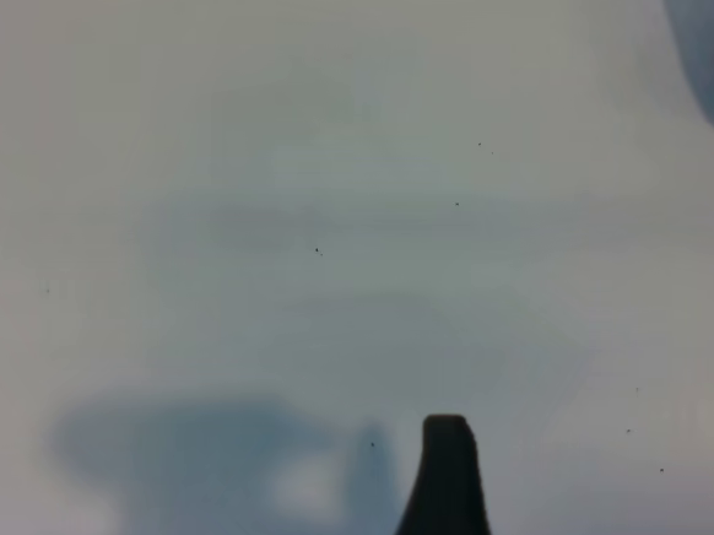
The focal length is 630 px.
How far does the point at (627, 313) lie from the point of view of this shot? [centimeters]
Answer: 29.5 cm
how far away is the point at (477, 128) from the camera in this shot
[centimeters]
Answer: 34.9 cm
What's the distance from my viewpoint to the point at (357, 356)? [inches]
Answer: 11.2 in
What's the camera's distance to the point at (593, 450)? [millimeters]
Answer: 264 mm
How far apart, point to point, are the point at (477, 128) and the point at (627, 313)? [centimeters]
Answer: 12.7 cm
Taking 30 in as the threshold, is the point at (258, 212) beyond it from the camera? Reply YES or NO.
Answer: NO
